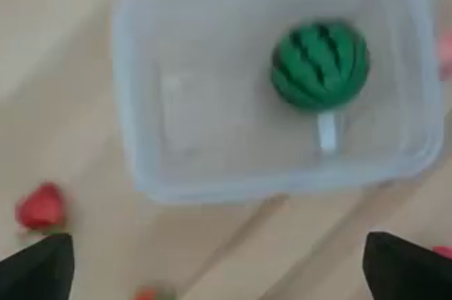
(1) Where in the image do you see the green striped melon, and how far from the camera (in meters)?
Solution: (321, 62), 0.27 m
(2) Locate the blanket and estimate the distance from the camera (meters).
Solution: blanket not visible
